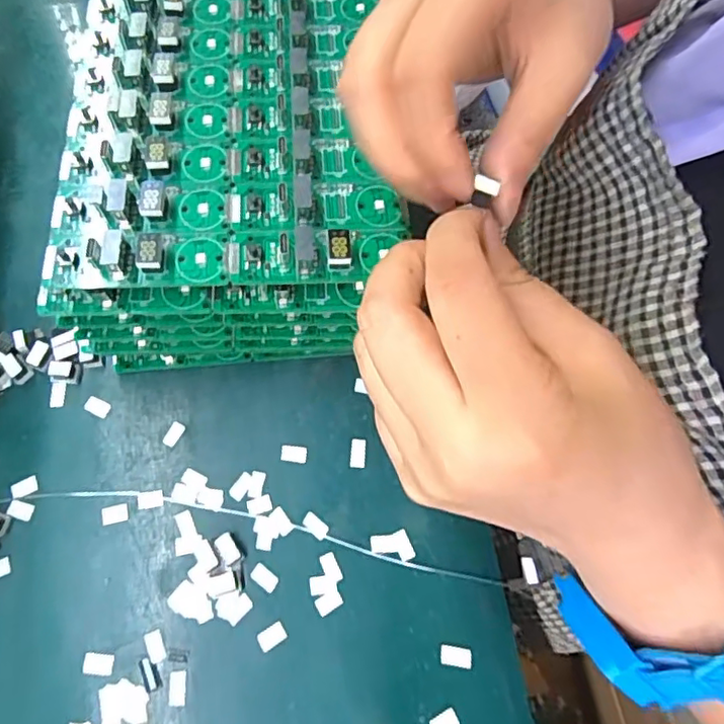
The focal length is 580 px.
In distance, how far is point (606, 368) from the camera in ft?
0.553

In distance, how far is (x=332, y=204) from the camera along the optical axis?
22.2 centimetres

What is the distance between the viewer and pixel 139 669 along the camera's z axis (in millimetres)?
253

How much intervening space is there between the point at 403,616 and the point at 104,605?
12.8cm

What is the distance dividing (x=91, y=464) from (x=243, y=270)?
13.1 cm

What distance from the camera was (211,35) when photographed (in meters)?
0.239

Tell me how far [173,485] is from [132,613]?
53 millimetres

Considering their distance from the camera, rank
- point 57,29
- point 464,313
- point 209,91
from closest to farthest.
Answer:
point 464,313, point 209,91, point 57,29

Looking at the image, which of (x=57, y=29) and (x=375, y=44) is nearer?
(x=375, y=44)

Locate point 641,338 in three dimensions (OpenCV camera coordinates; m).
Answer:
(0.095, -0.010, 0.213)

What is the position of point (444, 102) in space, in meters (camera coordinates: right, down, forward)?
(0.022, -0.073, 0.155)

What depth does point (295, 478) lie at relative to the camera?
27.7cm

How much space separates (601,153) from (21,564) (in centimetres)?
30.4

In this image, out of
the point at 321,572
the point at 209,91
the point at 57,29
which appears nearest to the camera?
the point at 209,91

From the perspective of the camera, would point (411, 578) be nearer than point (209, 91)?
No

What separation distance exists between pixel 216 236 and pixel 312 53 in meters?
0.100

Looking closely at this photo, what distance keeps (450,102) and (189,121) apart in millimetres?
123

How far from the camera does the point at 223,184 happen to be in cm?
21.9

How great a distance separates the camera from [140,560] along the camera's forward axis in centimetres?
26.5

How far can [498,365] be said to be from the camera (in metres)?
0.146

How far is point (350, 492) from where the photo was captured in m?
0.277

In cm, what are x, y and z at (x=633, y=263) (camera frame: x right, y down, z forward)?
(10.2, -4.0, 23.0)

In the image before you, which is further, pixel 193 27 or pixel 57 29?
pixel 57 29
